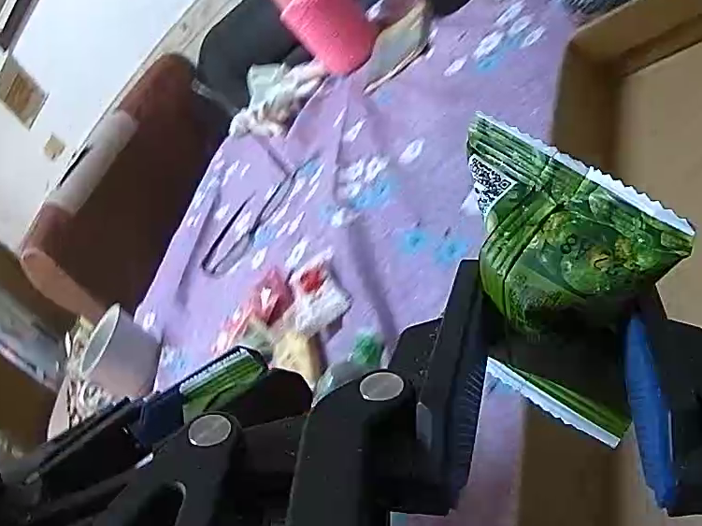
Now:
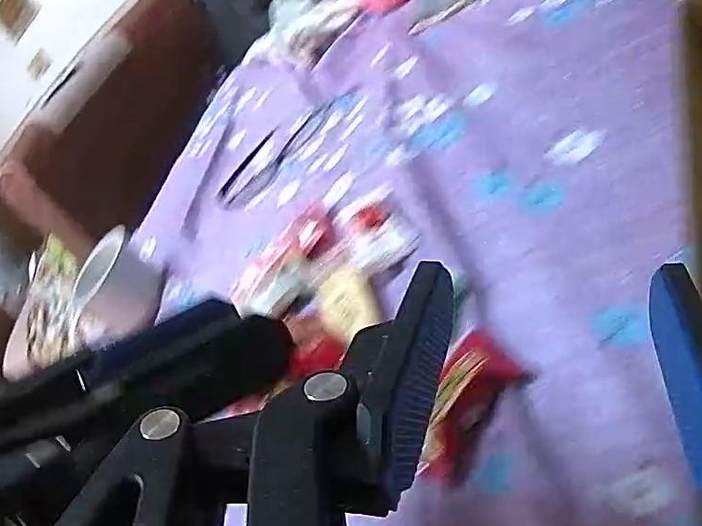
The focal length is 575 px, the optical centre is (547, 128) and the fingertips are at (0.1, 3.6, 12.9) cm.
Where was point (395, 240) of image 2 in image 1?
[331, 300]
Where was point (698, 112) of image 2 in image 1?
[588, 153]
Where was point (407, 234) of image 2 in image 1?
[339, 295]
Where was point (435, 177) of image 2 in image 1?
[368, 236]
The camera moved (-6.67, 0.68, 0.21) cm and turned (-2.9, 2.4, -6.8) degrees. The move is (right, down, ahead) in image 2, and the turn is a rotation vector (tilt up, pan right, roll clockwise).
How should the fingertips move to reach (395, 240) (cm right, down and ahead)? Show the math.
Match in image 1: (331, 300)
Lens distortion: too large to triangulate
Estimated depth ≈ 31.2 cm
Right of the camera ≈ -8.5 cm
Down from the camera ≈ 6.3 cm
Offset = (right, down, depth) − fingertips = (-8.5, 6.3, 31.2) − (0.1, 3.6, 12.9) = (-8.6, 2.7, 18.3) cm
If I closed now, would that point be between the fingertips? no
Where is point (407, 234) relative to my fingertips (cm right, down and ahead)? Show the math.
Match in image 1: (339, 295)
Lens distortion: too large to triangulate
Estimated depth ≈ 31.3 cm
Right of the camera ≈ -7.9 cm
Down from the camera ≈ 6.0 cm
Offset = (right, down, depth) − fingertips = (-7.9, 6.0, 31.3) − (0.1, 3.6, 12.9) = (-8.0, 2.4, 18.4) cm
If I closed now, would that point be between the fingertips? no
